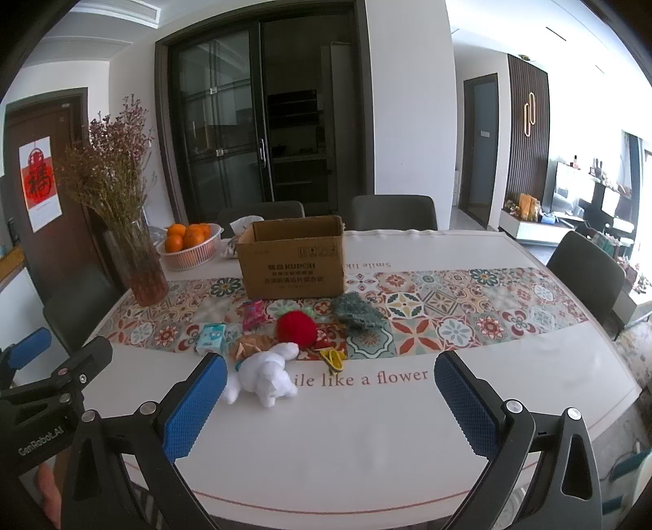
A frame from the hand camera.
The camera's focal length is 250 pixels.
the cardboard box span across: 0.232 m
3D dist the vase at (139,266) to the cardboard box at (288,258): 0.434 m
